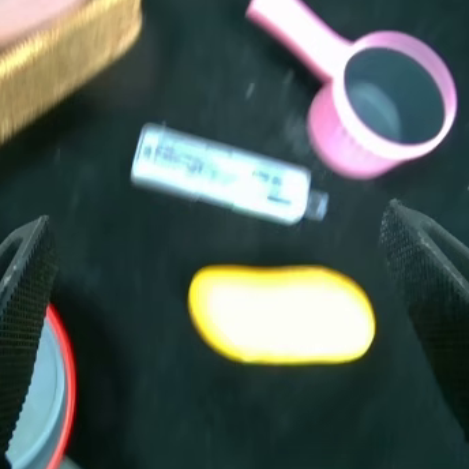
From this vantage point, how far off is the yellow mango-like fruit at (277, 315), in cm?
26.1 centimetres from the camera.
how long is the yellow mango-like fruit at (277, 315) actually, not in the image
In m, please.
close to 0.114 metres
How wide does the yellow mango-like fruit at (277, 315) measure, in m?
The yellow mango-like fruit at (277, 315): about 0.059 metres.
